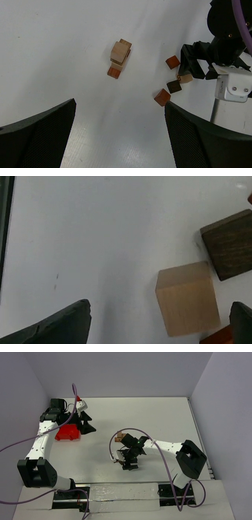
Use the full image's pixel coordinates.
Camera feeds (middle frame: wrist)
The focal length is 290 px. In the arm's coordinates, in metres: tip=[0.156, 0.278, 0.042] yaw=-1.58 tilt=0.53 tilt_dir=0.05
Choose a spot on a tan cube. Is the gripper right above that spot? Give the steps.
Tan cube: pixel (186, 297)
Where the gripper would land: (159, 305)
Gap right in the image ≈ 0.013 m
Gap up in the image ≈ 0.005 m
Image right, in the arm's axes = (cos(yaw), sin(yaw)) = (cos(-1.58), sin(-1.58)) = (-0.009, -1.000)
Image up, in the arm's axes = (-sin(yaw), cos(yaw)) = (1.000, -0.009)
Move = gap right × image right + gap up × image up = 0.013 × (-0.009, -1.000) + 0.005 × (1.000, -0.009) = (0.005, -0.013) m
Target = tip + move = (0.156, 0.278) + (0.005, -0.013) = (0.161, 0.265) m
Length of the move = √(0.005² + (-0.013)²) = 0.014 m
Lined up (within 0.02 m)? 0.014 < 0.02, so yes
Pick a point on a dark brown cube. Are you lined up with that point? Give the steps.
Dark brown cube: pixel (235, 244)
Where the gripper would land: (159, 305)
Gap right in the image ≈ 0.040 m
Gap up in the image ≈ 0.029 m
Image right, in the arm's axes = (cos(yaw), sin(yaw)) = (cos(-1.58), sin(-1.58)) = (-0.009, -1.000)
Image up, in the arm's axes = (-sin(yaw), cos(yaw)) = (1.000, -0.009)
Move = gap right × image right + gap up × image up = 0.040 × (-0.009, -1.000) + 0.029 × (1.000, -0.009) = (0.029, -0.040) m
Target = tip + move = (0.156, 0.278) + (0.029, -0.040) = (0.185, 0.238) m
Length of the move = √(0.029² + (-0.040)²) = 0.049 m
Lined up (within 0.02 m)? 0.049 ≥ 0.02, so no
